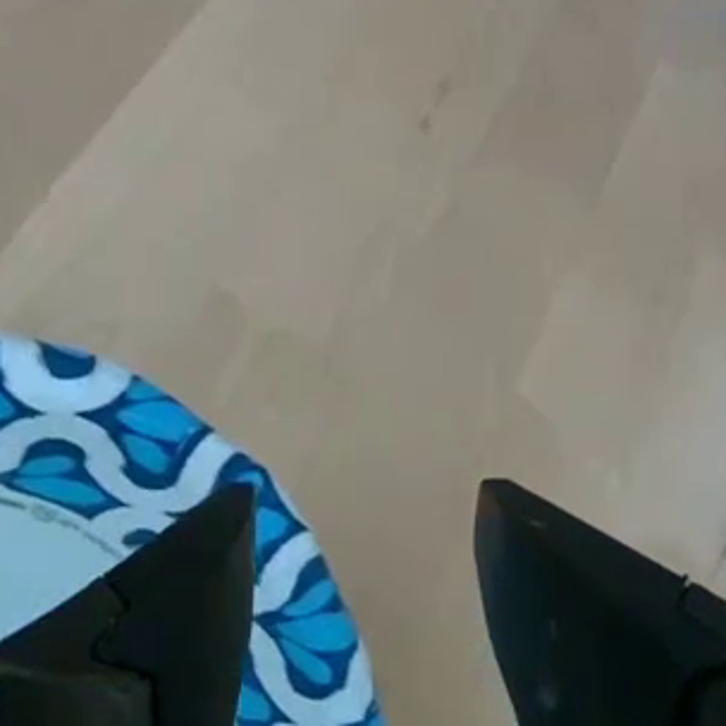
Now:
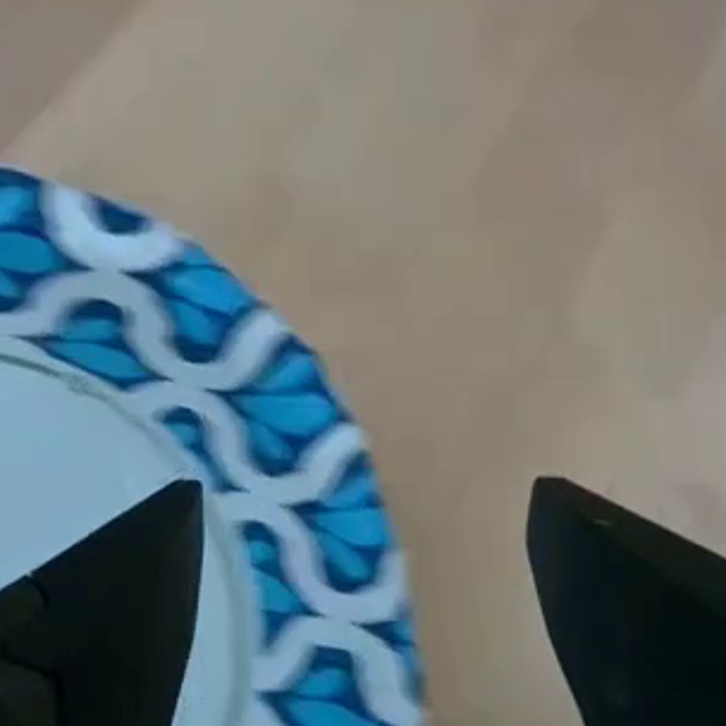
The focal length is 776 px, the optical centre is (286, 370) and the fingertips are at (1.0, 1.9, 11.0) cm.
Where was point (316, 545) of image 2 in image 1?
[282, 654]
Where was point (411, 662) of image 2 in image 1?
out of view
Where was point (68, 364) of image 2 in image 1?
[32, 496]
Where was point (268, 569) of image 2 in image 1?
[243, 678]
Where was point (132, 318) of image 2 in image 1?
[89, 453]
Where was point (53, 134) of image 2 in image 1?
[4, 278]
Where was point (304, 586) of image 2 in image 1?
[275, 694]
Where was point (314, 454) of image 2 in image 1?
[273, 567]
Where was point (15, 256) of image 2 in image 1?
out of view
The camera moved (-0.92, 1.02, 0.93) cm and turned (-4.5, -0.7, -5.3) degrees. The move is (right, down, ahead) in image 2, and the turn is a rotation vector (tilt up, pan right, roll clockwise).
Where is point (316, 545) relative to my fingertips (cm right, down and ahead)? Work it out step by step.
Match in image 1: (282, 654)
Lens distortion: small
Corrected for the turn = (282, 654) rotated by (4.5, 0.7, 5.3) degrees = (269, 586)
Shift in x = 269 - 316 = -47 px
Pixels from centre = 269 - 286 = -17 px
Depth = (focal length * move right - pixels from centre * move ahead) / shift = (776 * (-0.92) - (-17) * 0.93) / (-47) = (-713.92 - (-15.81)) / (-47) = -698.11 / (-47) = 14.9 cm
Right of the camera = (x - centre x) * depth / focal length = (316 - 286) * 14.9 / 776 = 0.6 cm
Down from the camera = (y - centre y) * depth / focal length = (545 - 370) * 14.9 / 776 = 3.4 cm
From the fingertips = (right, down, depth) - fingertips = (0.6, 3.4, 14.9) - (1.0, 1.9, 11.0) = (-0.4, 1.5, 3.9) cm
Between the fingers? no
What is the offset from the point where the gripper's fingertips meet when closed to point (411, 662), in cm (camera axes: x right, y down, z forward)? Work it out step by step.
Match in image 1: out of view, so can't triangulate
Estimated depth: about 15.2 cm
Right of the camera = (x - centre x) * depth / focal length = (411 - 286) * 15.2 / 776 = 2.4 cm
Down from the camera = (y - centre y) * depth / focal length = (662 - 370) * 15.2 / 776 = 5.7 cm
From the fingertips = (right, down, depth) - fingertips = (2.4, 5.7, 15.2) - (1.0, 1.9, 11.0) = (1.4, 3.8, 4.2) cm
Between the fingers? no
